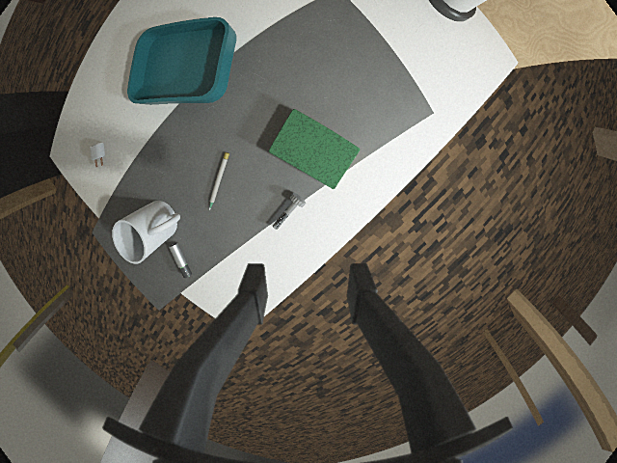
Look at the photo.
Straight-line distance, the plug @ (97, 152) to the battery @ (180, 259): 0.262m.
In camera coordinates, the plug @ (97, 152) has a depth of 0.285m.
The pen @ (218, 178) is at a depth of 0.323m.
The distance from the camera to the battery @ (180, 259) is 0.369m.
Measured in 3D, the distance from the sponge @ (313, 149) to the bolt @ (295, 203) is 0.078m.
